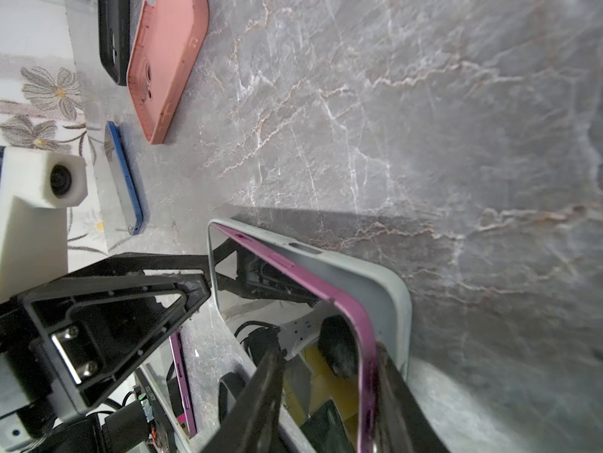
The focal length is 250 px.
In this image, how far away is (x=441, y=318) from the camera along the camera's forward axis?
8.8 cm

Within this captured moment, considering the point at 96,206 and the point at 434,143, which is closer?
the point at 434,143

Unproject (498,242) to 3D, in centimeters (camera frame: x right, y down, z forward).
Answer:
(5.9, 0.4, 7.1)

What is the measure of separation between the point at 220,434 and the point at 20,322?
0.151 meters

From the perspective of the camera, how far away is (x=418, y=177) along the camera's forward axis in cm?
8.5

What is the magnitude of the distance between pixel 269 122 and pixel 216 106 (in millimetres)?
60

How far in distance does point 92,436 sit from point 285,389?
480 millimetres

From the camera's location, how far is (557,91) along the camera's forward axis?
0.186 ft

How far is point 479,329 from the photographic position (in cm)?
7.9

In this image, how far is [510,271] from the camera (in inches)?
2.77

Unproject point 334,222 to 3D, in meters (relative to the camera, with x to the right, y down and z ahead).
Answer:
(0.016, -0.002, 0.117)

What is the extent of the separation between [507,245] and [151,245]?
1.275 feet

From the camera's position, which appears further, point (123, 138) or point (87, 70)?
point (87, 70)

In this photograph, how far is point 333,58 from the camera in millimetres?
103

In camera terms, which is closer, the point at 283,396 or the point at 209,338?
the point at 283,396

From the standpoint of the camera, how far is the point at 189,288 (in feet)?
0.579

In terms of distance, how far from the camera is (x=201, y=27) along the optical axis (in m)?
0.167
